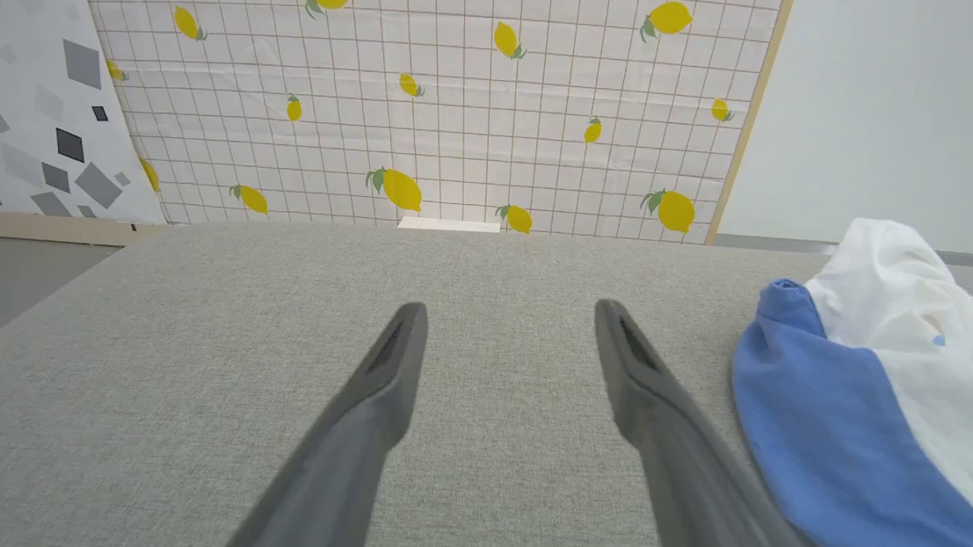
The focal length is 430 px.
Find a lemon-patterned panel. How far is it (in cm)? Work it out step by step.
Position in the image: (463, 97)
Edges: (126, 113), (754, 113)
Span in pixels = 754 − 126 = 628 px
Actual span ≈ 125.0 cm
Distance = focal length × actual span ÷ span in pixels = 430 × 125.0 ÷ 628 = 85.6 cm
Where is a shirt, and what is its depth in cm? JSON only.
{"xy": [901, 404], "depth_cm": 18.3}
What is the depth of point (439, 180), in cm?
90.1
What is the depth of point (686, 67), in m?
0.765
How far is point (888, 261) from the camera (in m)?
0.224
